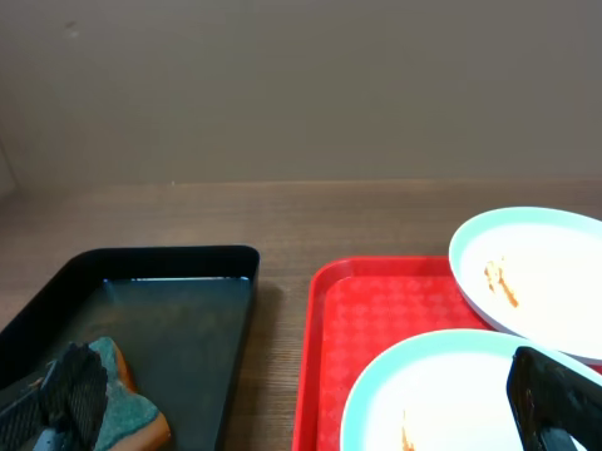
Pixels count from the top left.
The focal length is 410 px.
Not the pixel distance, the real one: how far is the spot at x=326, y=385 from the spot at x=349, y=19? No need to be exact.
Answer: 43 cm or so.
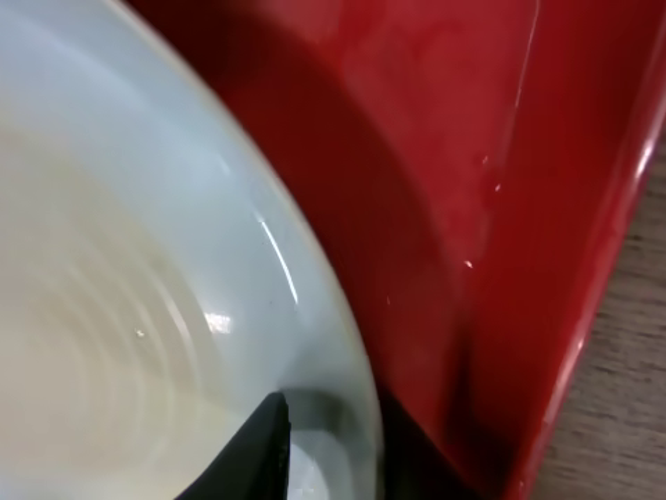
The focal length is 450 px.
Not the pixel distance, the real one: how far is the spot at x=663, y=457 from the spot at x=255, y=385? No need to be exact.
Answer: 9 cm or so.
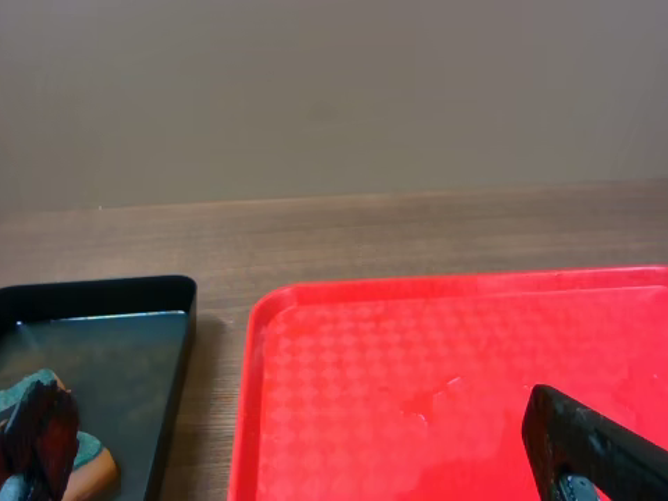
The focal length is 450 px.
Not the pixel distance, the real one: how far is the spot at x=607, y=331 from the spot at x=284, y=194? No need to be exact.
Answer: 40 cm or so.
